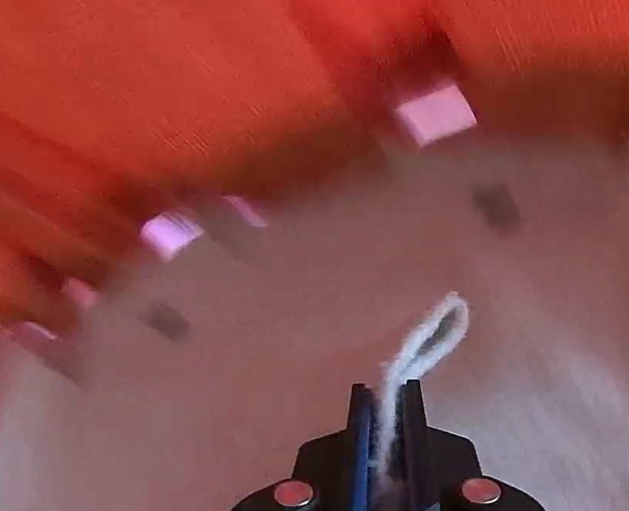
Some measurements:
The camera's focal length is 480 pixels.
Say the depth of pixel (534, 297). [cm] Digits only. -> 18.3
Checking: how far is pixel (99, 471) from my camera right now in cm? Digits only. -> 27.9
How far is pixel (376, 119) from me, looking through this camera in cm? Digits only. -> 30.8
